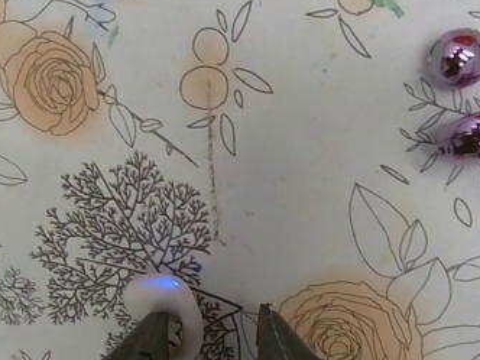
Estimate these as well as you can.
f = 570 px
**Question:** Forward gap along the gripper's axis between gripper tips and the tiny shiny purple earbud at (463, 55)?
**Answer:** About 2.9 centimeters.

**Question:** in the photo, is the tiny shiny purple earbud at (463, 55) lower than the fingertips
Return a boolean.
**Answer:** False.

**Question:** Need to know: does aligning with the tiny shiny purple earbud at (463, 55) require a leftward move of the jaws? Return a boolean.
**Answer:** False

